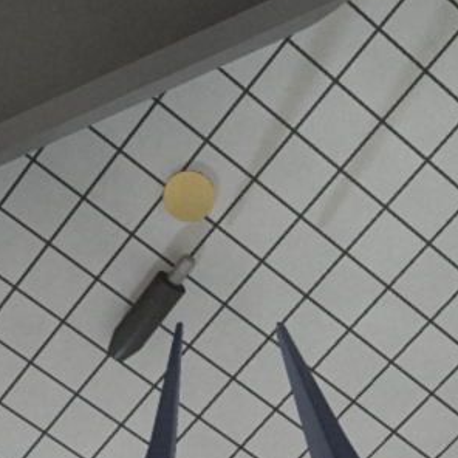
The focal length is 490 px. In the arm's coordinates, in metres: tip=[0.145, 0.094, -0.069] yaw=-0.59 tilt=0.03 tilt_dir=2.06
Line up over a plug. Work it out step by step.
Plug: pixel (150, 310)
Going straight down, the gripper lands at: (227, 305)
Error right in the picture ~ -0.026 m
Error up in the picture ~ 0.003 m
Picture right, in the arm's axes = (cos(yaw), sin(yaw)) = (cos(-0.59), sin(-0.59)) = (0.831, -0.556)
Picture up, in the arm's axes = (-sin(yaw), cos(yaw)) = (0.556, 0.831)
Move = error right * picture right + error up * picture up = -0.026 * (0.831, -0.556) + 0.003 * (0.556, 0.831) = (-0.020, 0.017) m
Target = tip + move = (0.145, 0.094) + (-0.020, 0.017) = (0.125, 0.111) m
Length of the move = sqrt((-0.020)**2 + 0.017**2) = 0.026 m
Lined up before moving (within 0.02 m)? 0.026 >= 0.02, so no
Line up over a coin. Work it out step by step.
Coin: pixel (189, 195)
Going straight down, the gripper lands at: (227, 305)
Error right in the picture ~ -0.014 m
Error up in the picture ~ 0.040 m
Picture right, in the arm's axes = (cos(yaw), sin(yaw)) = (cos(-0.59), sin(-0.59)) = (0.831, -0.556)
Picture up, in the arm's axes = (-sin(yaw), cos(yaw)) = (0.556, 0.831)
Move = error right * picture right + error up * picture up = -0.014 * (0.831, -0.556) + 0.040 * (0.556, 0.831) = (0.011, 0.041) m
Target = tip + move = (0.145, 0.094) + (0.011, 0.041) = (0.156, 0.135) m
Length of the move = sqrt(0.011**2 + 0.041**2) = 0.042 m
Lined up before moving (within 0.02 m)? 0.042 >= 0.02, so no
